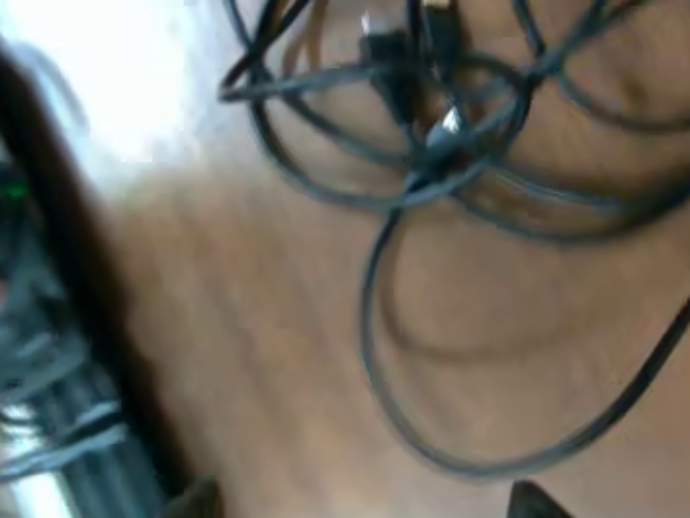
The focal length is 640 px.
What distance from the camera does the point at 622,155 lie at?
0.876 feet

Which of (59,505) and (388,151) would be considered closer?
(388,151)

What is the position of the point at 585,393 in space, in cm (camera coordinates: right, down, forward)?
(10.5, 5.9, 26.9)

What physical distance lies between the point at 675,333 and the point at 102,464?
284 millimetres

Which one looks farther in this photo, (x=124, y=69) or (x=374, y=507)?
(x=124, y=69)

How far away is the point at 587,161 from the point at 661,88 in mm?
41

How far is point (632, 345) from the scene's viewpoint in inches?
10.37

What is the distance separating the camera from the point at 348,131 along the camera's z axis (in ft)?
1.013

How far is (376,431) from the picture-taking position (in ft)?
0.986

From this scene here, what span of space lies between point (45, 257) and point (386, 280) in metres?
0.177

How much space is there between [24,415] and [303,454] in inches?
6.18

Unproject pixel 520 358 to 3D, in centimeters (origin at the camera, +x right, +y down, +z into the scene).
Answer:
(7.9, 4.5, 27.9)

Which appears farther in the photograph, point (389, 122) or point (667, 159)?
point (389, 122)

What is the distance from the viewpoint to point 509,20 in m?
0.285

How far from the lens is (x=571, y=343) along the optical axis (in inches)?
10.70

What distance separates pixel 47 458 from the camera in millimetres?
336

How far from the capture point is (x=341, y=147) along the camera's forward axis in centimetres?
31.0

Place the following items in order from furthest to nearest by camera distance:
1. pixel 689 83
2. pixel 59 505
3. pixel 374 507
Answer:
pixel 59 505 > pixel 374 507 > pixel 689 83

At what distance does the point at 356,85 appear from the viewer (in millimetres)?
308

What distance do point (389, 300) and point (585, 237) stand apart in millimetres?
92

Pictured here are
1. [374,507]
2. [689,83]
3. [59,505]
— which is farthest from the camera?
[59,505]

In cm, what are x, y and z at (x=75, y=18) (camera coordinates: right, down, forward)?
(-15.0, -13.4, 36.6)

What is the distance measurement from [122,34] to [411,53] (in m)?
0.165
